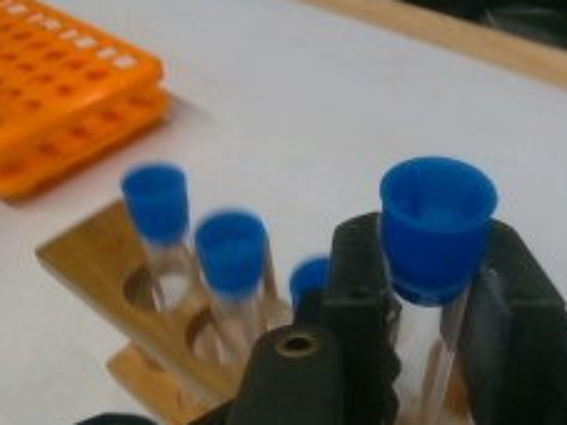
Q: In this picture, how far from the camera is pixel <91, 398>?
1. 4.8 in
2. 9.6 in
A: 2
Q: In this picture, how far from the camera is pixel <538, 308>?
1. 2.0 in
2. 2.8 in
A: 2
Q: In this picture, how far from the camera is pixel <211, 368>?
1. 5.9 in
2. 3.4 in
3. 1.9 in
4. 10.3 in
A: 1
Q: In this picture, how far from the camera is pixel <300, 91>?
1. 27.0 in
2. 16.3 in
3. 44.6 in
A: 2
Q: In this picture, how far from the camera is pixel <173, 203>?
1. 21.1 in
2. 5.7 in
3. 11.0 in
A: 2
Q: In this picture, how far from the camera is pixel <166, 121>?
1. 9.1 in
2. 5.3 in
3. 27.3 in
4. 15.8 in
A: 4
